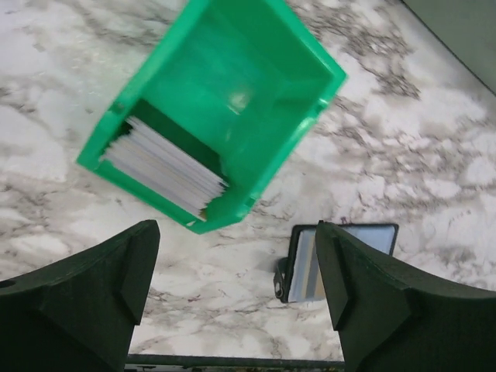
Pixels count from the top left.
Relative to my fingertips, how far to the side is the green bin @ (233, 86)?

Left 9 mm

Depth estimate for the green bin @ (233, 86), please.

283 mm

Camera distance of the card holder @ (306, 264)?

363 mm

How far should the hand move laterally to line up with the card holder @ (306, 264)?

Right 73 mm

